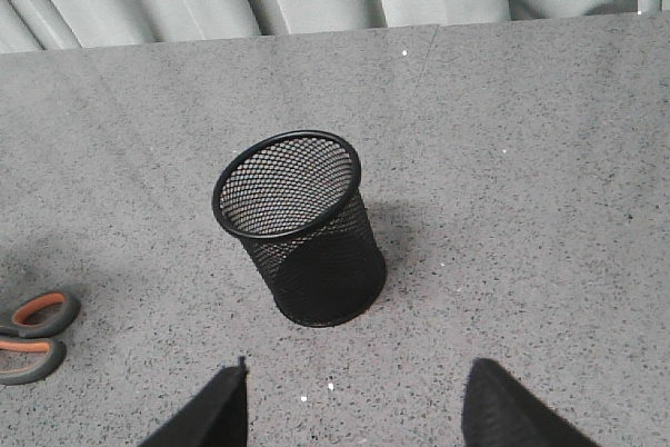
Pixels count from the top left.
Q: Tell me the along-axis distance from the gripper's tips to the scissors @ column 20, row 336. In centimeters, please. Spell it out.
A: Twenty-six centimetres.
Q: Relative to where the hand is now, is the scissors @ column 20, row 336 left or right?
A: Left.
